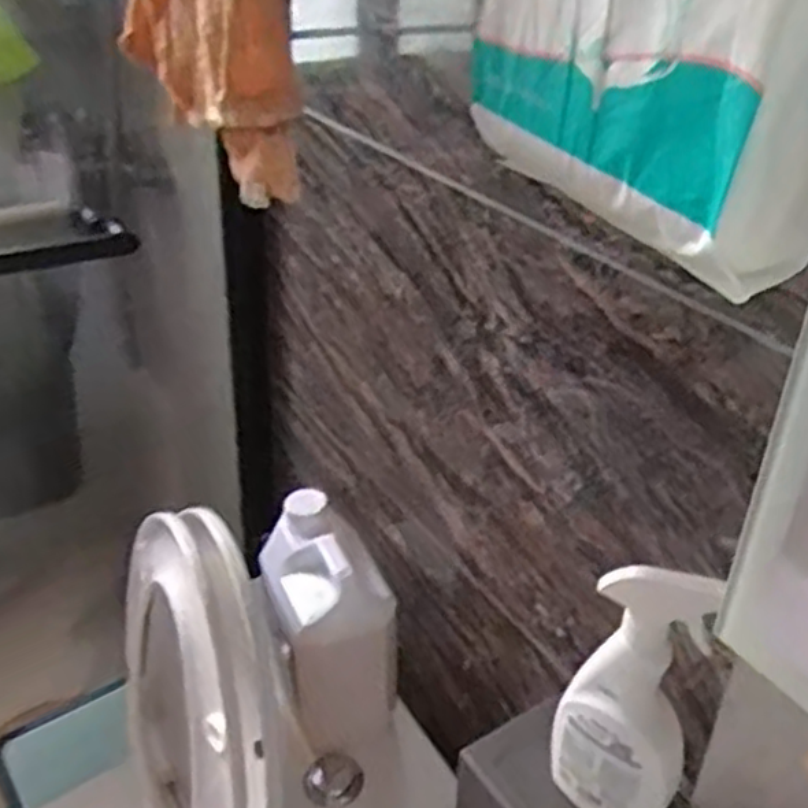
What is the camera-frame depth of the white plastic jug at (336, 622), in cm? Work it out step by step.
Opposite edges: (300, 490), (369, 745)
Physical size across the view ≈ 27.4 cm
Size in pixels = √((369 - 300)² + (745 - 490)²) = 264 px
Focal length ≈ 880 px
Depth = focal length × physical size / size in pixels = 880 × 27.4 / 264 = 91.3 cm
